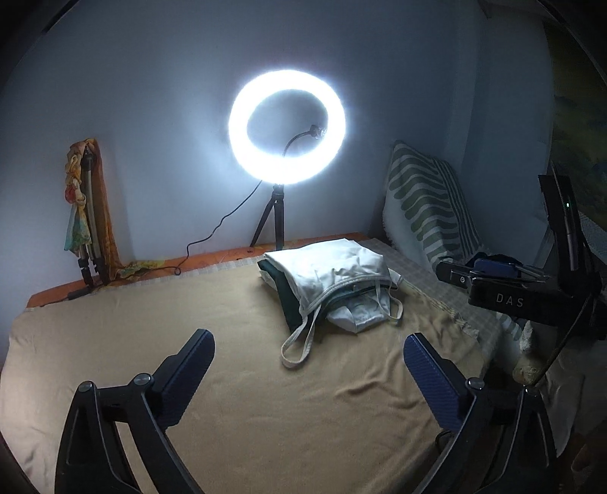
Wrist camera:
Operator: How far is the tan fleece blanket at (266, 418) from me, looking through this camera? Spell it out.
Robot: two hundred sixty-eight millimetres
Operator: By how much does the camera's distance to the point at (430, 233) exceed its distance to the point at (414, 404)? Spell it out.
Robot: four hundred seventy-four millimetres
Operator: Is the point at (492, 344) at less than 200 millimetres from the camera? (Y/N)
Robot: N
